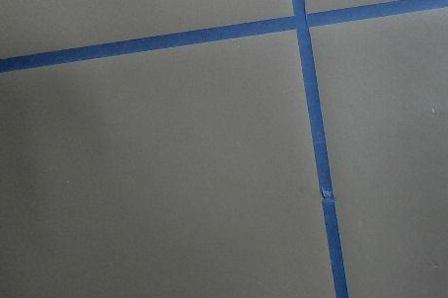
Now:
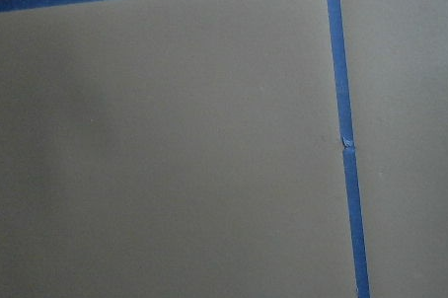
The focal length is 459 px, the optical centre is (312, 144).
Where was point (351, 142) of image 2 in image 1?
[330, 192]
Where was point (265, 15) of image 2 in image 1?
[239, 70]
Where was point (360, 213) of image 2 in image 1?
[342, 263]
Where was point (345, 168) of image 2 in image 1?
[325, 218]
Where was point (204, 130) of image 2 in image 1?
[182, 187]
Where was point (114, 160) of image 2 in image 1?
[93, 220]
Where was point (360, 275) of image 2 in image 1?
out of view
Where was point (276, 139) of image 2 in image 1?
[255, 193]
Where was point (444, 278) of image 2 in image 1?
out of view
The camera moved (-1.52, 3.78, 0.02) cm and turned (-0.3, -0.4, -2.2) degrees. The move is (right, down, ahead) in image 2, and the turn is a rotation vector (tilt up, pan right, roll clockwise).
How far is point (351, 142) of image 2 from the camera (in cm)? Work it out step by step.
Same point in image 1: (330, 192)
Lens distortion: small
Without the rotation = (330, 192) rotated by (0.3, 0.4, 2.2) degrees = (331, 190)
Shift in y = 190 - 142 = 48 px
Pixels from centre = 190 - 144 = 46 px
Depth = (focal length * move down - pixels from centre * move ahead) / shift = (459 * 3.78 - 46 * 0.02) / 48 = (1735.02 - 0.92) / 48 = 1734.1 / 48 = 36.1 cm
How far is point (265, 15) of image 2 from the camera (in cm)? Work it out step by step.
Same point in image 1: (239, 70)
Lens distortion: small
Without the rotation = (239, 70) rotated by (0.3, 0.4, 2.2) degrees = (245, 65)
Shift in y = 65 - 15 = 50 px
Pixels from centre = 65 - 144 = -79 px
Depth = (focal length * move down - pixels from centre * move ahead) / shift = (459 * 3.78 - (-79) * 0.02) / 50 = (1735.02 - (-1.58)) / 50 = 1736.6 / 50 = 34.7 cm
